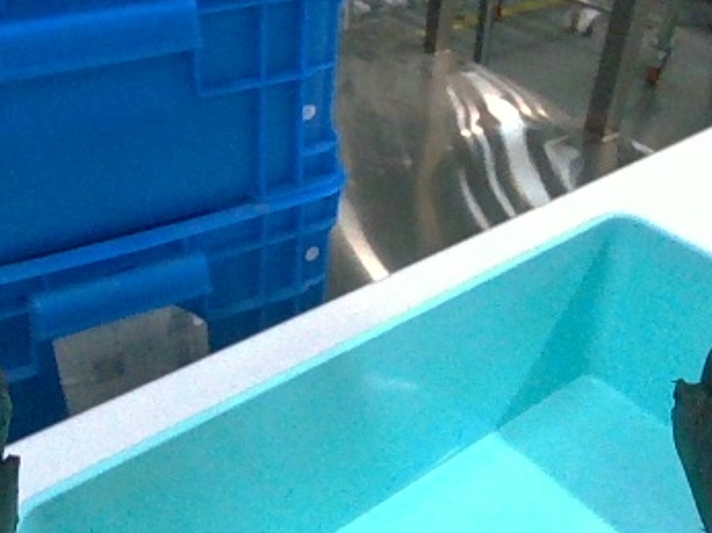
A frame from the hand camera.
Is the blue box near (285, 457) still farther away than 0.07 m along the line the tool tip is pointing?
Yes.

